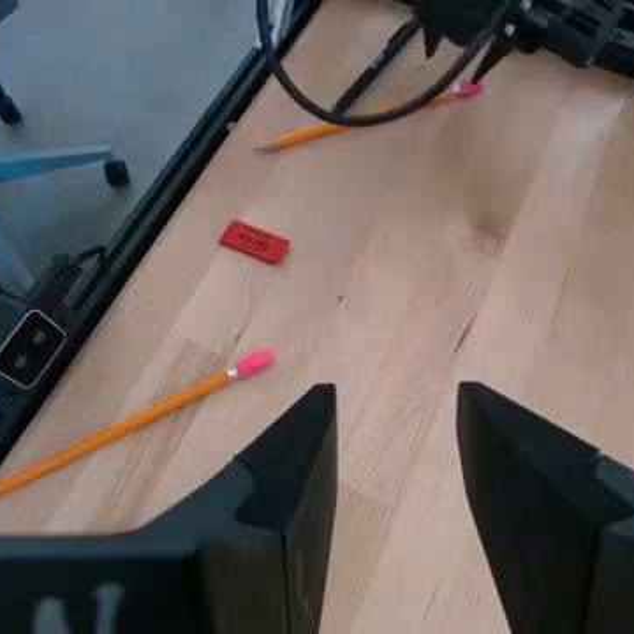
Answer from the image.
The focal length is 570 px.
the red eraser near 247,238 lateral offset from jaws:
Left: 8.6 centimeters
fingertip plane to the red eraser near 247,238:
31.6 centimeters
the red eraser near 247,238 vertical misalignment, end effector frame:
Down: 4.0 centimeters
